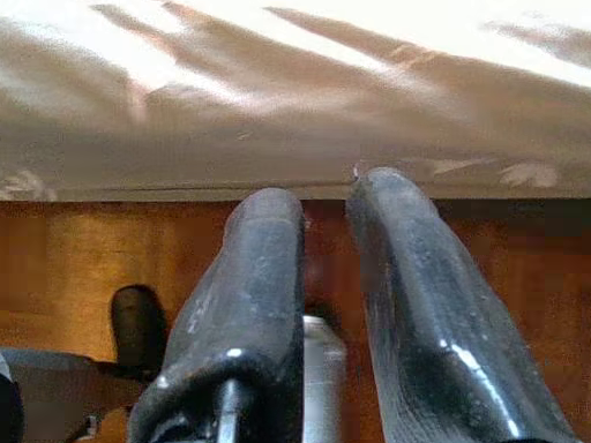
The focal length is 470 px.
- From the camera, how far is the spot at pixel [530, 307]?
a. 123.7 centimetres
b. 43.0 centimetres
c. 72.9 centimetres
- c. 72.9 centimetres
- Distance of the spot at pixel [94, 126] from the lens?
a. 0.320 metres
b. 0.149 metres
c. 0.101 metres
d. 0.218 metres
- a. 0.320 metres
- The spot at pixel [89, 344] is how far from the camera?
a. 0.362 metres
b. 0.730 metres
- b. 0.730 metres
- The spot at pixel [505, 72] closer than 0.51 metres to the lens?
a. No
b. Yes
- b. Yes
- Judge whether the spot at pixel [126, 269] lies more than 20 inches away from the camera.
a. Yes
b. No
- a. Yes
